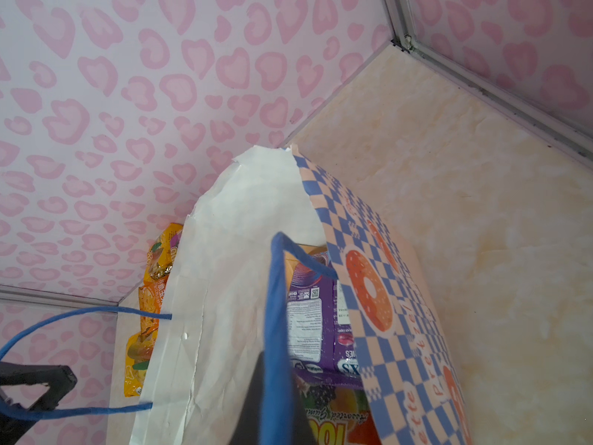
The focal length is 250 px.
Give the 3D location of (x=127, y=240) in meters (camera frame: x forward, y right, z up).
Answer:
(0.707, -0.517, -0.053)

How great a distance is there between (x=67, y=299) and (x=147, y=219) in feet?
1.464

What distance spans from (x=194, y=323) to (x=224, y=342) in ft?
0.148

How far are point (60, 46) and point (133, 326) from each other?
0.705 m

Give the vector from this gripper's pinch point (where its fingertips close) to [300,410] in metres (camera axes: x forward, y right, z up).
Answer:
(-0.027, 0.012, 0.004)

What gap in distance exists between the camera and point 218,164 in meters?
0.636

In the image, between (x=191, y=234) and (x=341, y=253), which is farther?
(x=191, y=234)

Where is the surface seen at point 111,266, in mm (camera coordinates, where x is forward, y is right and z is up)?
(757, -611, -137)

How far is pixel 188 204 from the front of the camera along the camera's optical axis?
2.275 feet

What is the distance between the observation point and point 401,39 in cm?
55.1

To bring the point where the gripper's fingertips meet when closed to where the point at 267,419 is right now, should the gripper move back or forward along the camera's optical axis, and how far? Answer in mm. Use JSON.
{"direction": "back", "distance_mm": 30}

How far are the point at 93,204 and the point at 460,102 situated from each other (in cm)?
80.4

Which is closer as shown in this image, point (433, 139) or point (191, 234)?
point (191, 234)

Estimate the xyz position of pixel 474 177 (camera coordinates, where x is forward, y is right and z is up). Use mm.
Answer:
(371, 243, 59)

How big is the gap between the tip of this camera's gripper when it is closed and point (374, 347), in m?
0.056

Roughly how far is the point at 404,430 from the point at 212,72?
0.567 metres

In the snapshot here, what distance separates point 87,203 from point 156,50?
40.2cm

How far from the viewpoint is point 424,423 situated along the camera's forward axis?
12.1 centimetres

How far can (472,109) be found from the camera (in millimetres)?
403

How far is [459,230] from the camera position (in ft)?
1.177

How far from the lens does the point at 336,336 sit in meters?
0.256

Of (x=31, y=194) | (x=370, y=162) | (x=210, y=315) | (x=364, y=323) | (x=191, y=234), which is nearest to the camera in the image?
(x=364, y=323)

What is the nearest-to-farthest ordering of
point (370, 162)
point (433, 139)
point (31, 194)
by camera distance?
point (433, 139) < point (370, 162) < point (31, 194)

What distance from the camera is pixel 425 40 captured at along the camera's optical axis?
0.541 meters

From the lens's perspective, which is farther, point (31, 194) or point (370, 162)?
point (31, 194)

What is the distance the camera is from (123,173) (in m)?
0.562

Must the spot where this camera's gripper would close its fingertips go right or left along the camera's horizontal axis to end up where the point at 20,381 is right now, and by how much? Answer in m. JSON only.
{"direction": "left", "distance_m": 0.171}
